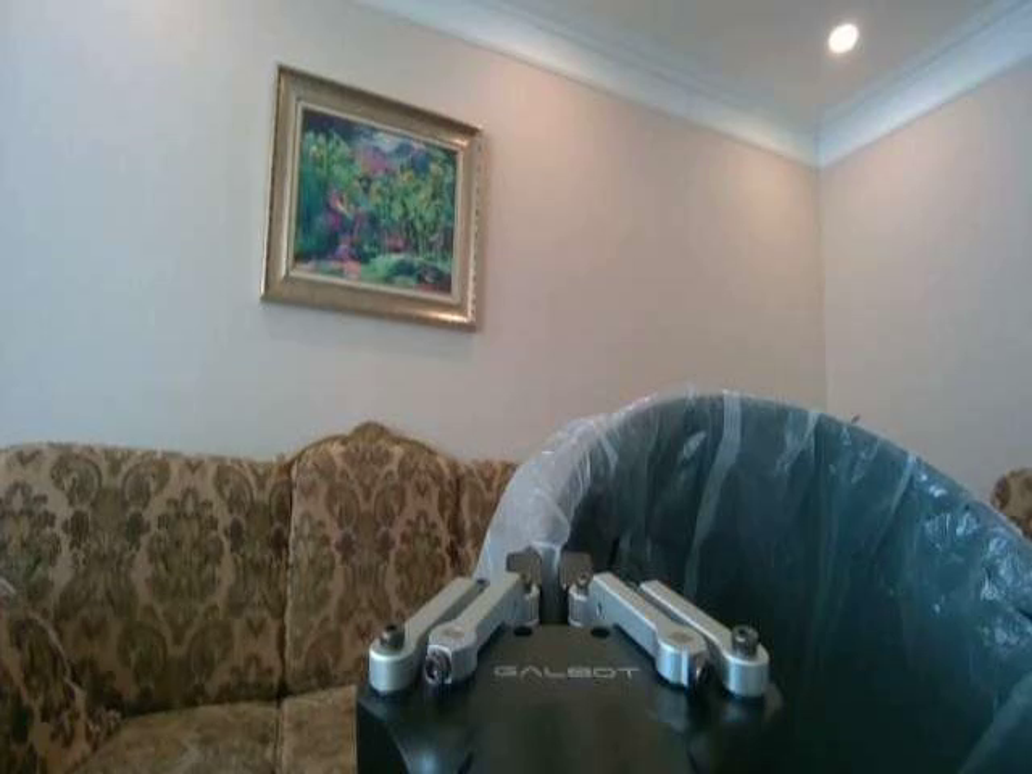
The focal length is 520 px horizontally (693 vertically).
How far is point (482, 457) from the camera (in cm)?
210.6
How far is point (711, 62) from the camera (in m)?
2.664
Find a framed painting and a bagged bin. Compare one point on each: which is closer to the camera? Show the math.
Framed painting: at (374, 184), depth ≈ 200.4 cm
Bagged bin: at (882, 584), depth ≈ 26.9 cm
Comparison: 26.9 < 200.4
Closer: bagged bin
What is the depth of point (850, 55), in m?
2.639
